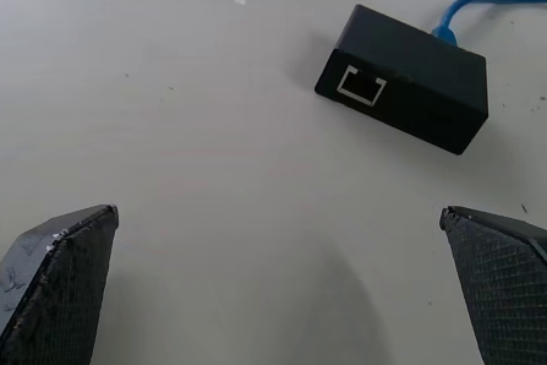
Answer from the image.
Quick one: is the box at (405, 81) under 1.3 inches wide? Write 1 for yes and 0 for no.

0

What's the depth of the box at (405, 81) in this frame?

6.7 inches

